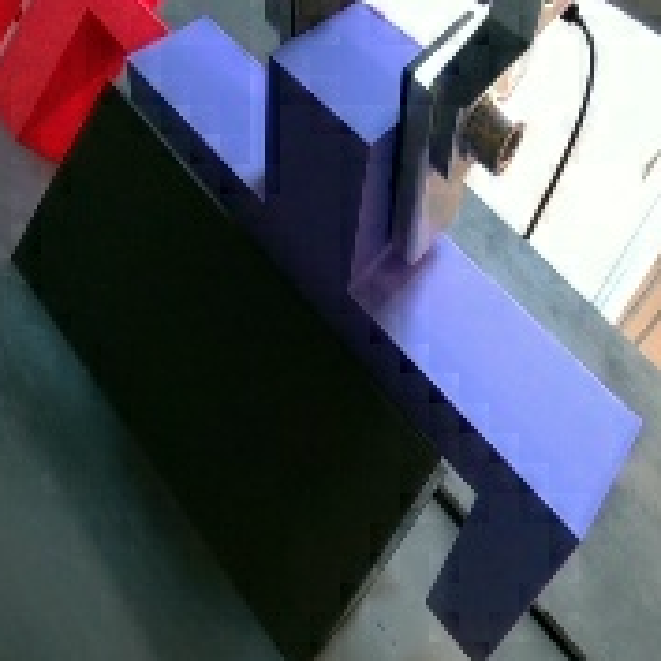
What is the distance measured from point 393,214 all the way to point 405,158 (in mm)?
15

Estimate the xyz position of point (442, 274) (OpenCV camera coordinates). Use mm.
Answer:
(27, -10, 142)

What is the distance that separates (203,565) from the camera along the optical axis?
0.449ft

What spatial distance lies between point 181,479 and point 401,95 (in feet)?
0.29

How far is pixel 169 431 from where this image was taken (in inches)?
5.89

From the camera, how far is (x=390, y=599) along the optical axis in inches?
7.98

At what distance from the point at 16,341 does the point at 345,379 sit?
8.0cm

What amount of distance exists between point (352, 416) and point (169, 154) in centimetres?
7.2

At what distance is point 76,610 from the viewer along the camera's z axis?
0.10m

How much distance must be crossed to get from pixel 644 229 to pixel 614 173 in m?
0.05

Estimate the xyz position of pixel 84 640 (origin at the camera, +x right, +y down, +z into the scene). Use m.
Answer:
(-0.040, 0.038, 0.097)

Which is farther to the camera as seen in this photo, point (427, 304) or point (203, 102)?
point (203, 102)

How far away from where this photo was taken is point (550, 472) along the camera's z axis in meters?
0.12

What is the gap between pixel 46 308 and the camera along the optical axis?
0.538 ft

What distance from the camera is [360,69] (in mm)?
125

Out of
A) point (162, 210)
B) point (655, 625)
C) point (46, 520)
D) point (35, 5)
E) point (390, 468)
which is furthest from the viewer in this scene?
point (655, 625)

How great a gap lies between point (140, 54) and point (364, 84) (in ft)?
0.28

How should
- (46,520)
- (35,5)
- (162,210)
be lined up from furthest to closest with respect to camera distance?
(35,5) → (162,210) → (46,520)

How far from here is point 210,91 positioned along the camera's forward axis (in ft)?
0.55

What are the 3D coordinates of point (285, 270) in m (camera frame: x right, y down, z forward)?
(-0.011, -0.011, 0.147)

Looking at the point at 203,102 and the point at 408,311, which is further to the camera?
the point at 203,102

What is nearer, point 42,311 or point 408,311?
point 408,311

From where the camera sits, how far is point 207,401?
147 mm
